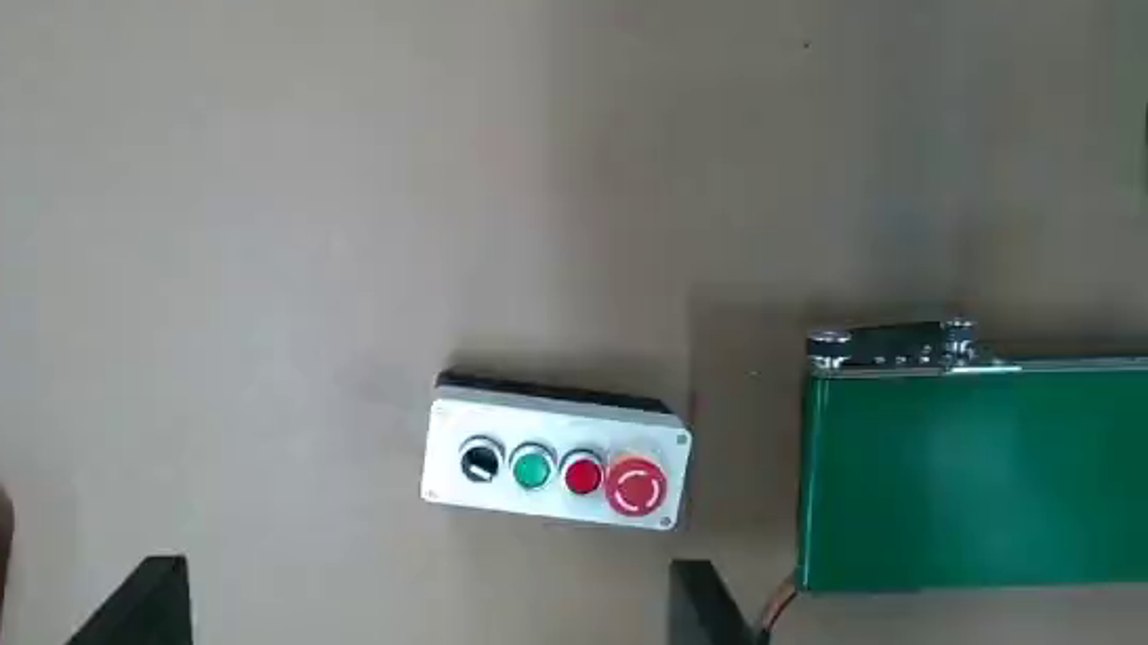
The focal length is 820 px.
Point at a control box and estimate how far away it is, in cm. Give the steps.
Pixel: (514, 448)
Edges: (427, 435), (685, 470)
Size in the image = √((685 − 427)² + (470 − 435)²) = 260 px
Physical size ≈ 17.0 cm
Depth = focal length × physical size / size in the image = 820 × 17.0 / 260 = 53.6 cm
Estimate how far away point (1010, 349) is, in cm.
58.8
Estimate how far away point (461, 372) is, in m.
0.589
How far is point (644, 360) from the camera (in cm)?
58.7
